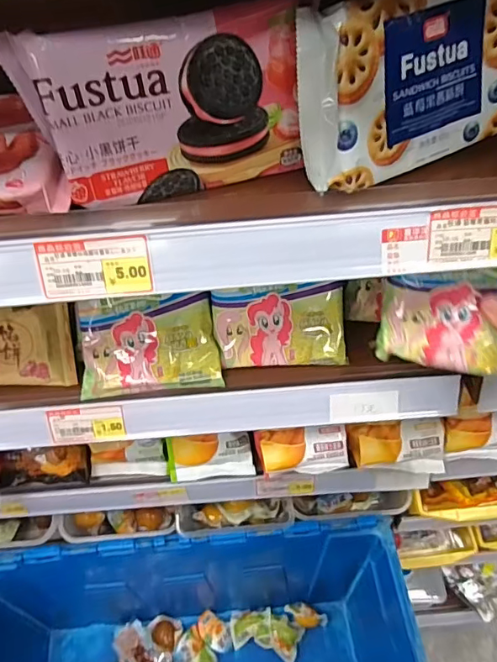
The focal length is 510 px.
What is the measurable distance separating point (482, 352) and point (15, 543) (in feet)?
2.175

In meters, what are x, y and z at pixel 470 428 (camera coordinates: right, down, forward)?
(0.245, 0.106, 0.569)

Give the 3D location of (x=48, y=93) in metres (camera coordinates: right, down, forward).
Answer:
(-0.110, -0.130, 0.270)

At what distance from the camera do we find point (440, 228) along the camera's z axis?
318 millimetres

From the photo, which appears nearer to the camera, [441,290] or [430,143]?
[430,143]

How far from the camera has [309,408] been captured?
1.585ft

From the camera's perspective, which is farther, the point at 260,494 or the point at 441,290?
the point at 260,494

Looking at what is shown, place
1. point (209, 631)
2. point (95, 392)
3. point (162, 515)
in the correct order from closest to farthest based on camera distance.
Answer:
point (95, 392), point (162, 515), point (209, 631)

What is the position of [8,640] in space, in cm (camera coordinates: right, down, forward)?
(-35.0, 45.1, 75.0)

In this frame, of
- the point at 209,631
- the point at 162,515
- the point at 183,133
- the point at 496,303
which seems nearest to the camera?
the point at 183,133

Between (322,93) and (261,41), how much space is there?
48 mm

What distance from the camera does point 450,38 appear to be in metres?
0.296

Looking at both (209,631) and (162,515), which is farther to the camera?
(209,631)

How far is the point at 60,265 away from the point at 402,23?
0.800 ft

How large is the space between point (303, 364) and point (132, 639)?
0.636 m

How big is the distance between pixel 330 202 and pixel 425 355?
0.528ft

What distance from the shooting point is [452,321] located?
0.407 meters

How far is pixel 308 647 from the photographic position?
84.8 centimetres

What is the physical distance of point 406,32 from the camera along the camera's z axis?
0.278 meters

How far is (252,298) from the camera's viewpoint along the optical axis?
1.528 ft

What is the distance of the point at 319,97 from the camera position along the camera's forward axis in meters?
0.293

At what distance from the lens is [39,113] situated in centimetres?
27.9

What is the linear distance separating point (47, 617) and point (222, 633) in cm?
27.9
